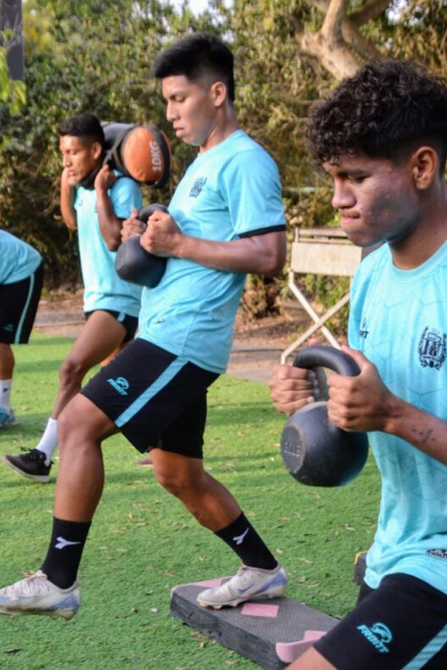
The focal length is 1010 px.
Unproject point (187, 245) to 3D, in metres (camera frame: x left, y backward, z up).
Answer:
(0.13, -3.65, 0.32)

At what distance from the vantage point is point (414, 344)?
2024mm

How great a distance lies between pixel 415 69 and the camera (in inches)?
81.2

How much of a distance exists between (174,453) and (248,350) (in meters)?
8.32

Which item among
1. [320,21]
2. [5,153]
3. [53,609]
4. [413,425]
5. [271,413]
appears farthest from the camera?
[5,153]

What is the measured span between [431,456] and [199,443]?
6.41ft

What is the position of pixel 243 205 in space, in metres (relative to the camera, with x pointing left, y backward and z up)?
(-0.07, -3.66, 0.47)

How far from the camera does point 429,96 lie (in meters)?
2.02

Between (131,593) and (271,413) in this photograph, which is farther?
(271,413)

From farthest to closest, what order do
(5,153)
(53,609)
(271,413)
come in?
1. (5,153)
2. (271,413)
3. (53,609)

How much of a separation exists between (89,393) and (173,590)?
3.29 feet

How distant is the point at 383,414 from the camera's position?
74.2 inches

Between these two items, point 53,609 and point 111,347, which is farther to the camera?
point 111,347

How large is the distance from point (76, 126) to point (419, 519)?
4.38 metres

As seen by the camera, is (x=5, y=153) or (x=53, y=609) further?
(x=5, y=153)

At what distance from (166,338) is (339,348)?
63.4 inches

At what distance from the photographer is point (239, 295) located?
3.95m

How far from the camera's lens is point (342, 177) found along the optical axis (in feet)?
6.75

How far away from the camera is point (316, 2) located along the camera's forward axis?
9.77 metres

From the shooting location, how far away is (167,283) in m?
3.76

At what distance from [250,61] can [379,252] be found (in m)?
11.2

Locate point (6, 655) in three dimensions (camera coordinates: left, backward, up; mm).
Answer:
(792, -3687, -1173)

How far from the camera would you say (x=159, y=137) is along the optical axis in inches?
191
